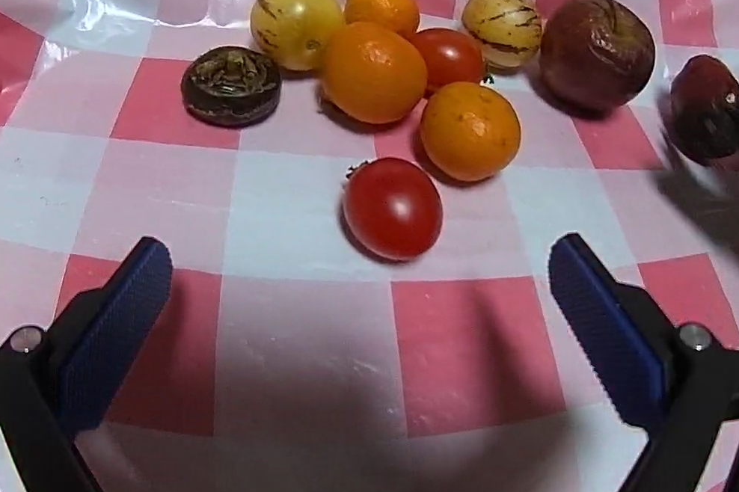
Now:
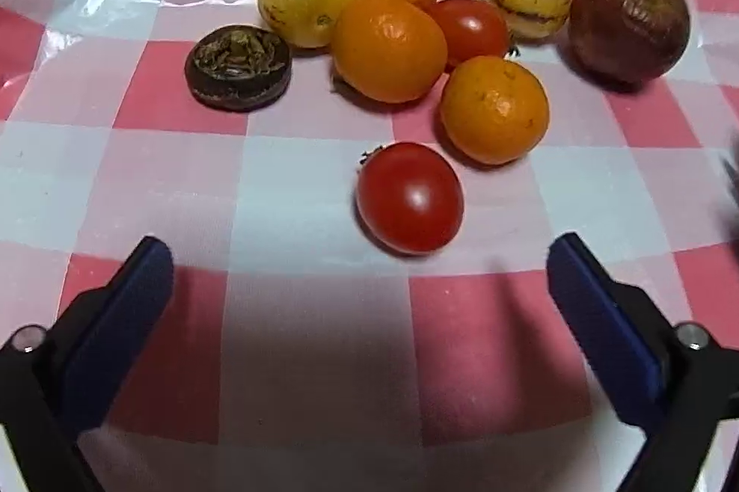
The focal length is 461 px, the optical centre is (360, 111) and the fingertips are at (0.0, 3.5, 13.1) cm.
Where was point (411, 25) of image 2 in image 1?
[396, 52]
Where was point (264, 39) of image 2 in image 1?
[257, 60]
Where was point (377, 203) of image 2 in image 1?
[362, 212]
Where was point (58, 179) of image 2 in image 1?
[56, 184]
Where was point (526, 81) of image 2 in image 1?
[500, 105]
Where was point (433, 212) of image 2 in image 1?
[415, 221]
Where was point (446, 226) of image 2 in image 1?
[427, 235]
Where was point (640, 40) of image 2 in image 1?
[607, 70]
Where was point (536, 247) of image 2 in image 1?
[510, 257]
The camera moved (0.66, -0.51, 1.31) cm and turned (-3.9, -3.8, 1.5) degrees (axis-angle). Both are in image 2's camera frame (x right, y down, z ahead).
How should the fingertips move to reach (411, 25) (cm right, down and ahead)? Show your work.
Match in image 1: (396, 52)
Lens distortion: too large to triangulate
Depth ≈ 17.0 cm
Right of the camera = (x - centre x) * depth / focal length = (411 - 360) * 17.0 / 461 = 1.9 cm
Down from the camera = (y - centre y) * depth / focal length = (25 - 111) * 17.0 / 461 = -3.2 cm
Offset = (right, down, depth) - fingertips = (1.9, -3.2, 17.0) - (0.0, 3.5, 13.1) = (1.9, -6.7, 3.9) cm
Would closing now pinch that exact spot? no
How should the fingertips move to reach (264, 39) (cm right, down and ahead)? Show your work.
Match in image 1: (257, 60)
Lens distortion: small
Without the rotation = (257, 60) rotated by (3.9, 3.8, -1.5) degrees = (286, 31)
Shift in x = 286 - 264 = 22 px
Pixels from centre = 286 - 360 = -74 px
Depth = (focal length * move right - pixels from centre * move ahead) / shift = (461 * 0.66 - (-74) * 1.31) / 22 = (304.26 - (-96.94)) / 22 = 401.2 / 22 = 18.2 cm
Right of the camera = (x - centre x) * depth / focal length = (264 - 360) * 18.2 / 461 = -3.8 cm
Down from the camera = (y - centre y) * depth / focal length = (39 - 111) * 18.2 / 461 = -2.8 cm
Offset = (right, down, depth) - fingertips = (-3.8, -2.8, 18.2) - (0.0, 3.5, 13.1) = (-3.8, -6.3, 5.1) cm
Would closing now pinch that exact spot? no
